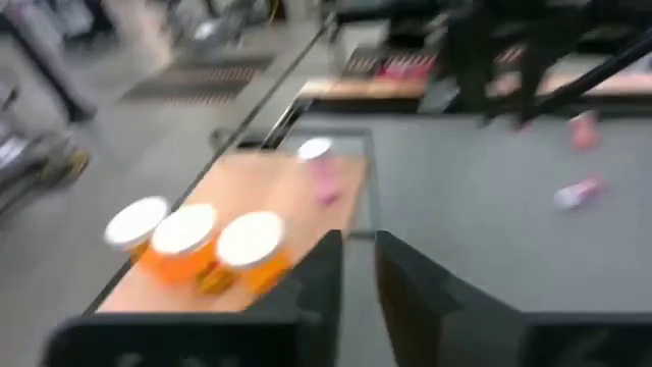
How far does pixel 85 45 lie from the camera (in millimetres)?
4711

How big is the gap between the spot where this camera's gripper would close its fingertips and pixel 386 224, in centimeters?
37.8

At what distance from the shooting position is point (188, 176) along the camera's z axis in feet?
6.805

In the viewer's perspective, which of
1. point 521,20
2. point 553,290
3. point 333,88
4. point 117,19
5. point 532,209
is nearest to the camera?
point 521,20

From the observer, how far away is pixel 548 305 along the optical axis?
13.99 inches

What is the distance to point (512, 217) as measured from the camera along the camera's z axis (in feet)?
1.471

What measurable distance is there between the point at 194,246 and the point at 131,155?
257.3cm

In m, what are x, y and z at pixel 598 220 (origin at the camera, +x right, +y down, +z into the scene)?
(0.347, 0.044, 0.421)

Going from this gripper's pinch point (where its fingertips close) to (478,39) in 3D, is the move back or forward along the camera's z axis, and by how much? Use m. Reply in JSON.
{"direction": "forward", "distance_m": 0.126}

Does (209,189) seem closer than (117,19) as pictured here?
Yes

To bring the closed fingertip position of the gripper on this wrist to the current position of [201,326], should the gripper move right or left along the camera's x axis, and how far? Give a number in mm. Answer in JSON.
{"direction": "left", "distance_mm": 24}

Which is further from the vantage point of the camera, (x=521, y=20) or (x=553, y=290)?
(x=553, y=290)

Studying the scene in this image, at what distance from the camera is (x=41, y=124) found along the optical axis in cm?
268.2

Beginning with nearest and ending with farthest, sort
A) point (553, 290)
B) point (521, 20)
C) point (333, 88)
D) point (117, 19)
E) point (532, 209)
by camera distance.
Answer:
point (521, 20)
point (553, 290)
point (532, 209)
point (333, 88)
point (117, 19)

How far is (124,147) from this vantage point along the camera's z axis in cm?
251.3

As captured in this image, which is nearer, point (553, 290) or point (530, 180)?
point (553, 290)

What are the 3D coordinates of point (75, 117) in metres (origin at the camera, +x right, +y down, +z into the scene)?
(-2.306, -0.627, 2.973)

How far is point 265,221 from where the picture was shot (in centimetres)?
23.3

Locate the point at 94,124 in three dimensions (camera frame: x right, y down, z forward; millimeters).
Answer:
(-2097, -551, 2918)

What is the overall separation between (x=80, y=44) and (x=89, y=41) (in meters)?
0.112

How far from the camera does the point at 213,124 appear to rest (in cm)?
253.0

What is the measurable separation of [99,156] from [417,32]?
9.359ft

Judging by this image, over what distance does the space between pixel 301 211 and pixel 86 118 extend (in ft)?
11.663

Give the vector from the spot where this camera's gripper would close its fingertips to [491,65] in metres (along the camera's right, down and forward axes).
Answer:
(0.109, -0.107, 0.130)

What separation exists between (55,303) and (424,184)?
178.3 centimetres

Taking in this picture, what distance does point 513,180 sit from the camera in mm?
496

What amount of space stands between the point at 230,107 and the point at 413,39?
2.617 m
